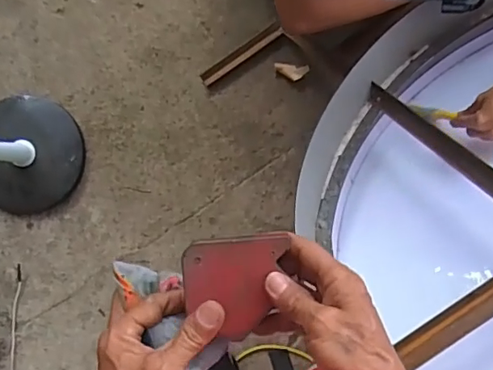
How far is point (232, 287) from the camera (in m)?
0.40
